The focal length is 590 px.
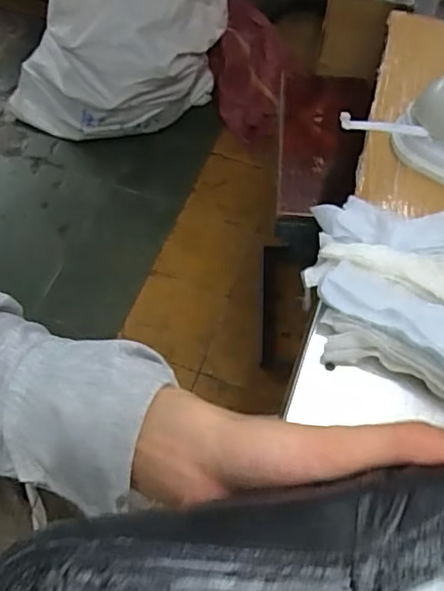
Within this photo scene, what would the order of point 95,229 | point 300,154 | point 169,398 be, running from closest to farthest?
point 169,398 < point 300,154 < point 95,229

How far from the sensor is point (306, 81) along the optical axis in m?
0.941

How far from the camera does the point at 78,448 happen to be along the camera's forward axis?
29.6cm

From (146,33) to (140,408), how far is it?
129.3 centimetres

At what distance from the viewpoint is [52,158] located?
158.6 cm

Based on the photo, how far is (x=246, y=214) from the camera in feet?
5.050

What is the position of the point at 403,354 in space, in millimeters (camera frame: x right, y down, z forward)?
(142, 46, 463)

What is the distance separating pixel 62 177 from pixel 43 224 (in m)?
0.138

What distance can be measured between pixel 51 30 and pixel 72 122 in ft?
0.771

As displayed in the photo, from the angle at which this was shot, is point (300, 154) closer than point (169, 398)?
No

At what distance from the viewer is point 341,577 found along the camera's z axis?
202 mm

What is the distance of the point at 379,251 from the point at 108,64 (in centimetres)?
116.1

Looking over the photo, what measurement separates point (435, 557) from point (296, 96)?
33.28 inches

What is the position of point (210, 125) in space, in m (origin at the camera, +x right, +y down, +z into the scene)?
(-0.033, -0.492, 1.668)

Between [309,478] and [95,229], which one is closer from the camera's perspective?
[309,478]

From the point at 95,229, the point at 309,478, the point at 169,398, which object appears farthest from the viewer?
the point at 95,229

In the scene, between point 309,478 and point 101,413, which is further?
point 101,413

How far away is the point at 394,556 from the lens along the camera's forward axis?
0.203 meters

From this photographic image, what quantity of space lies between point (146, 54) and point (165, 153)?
0.928ft

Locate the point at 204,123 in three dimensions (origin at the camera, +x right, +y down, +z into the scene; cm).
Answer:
(-5.1, -49.9, 166.8)

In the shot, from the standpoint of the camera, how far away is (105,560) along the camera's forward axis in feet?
0.662

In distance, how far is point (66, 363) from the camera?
0.316 m

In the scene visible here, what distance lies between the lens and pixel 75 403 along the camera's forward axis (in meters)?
0.300
